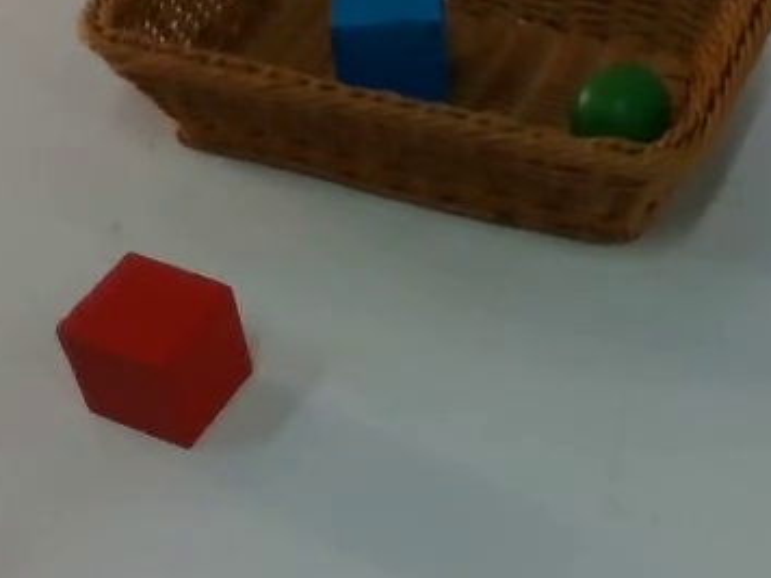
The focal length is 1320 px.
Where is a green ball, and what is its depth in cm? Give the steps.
Location: (620, 100)
Edges: (576, 96), (675, 107)
Apparent size = sqrt((675 - 576)^2 + (107 - 96)^2) = 100 px
True size ≈ 4.3 cm
Depth = focal length * true size / apparent size = 1320 * 4.3 / 100 = 56.8 cm
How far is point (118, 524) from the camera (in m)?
0.499
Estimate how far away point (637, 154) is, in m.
0.527
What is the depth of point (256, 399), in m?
0.537
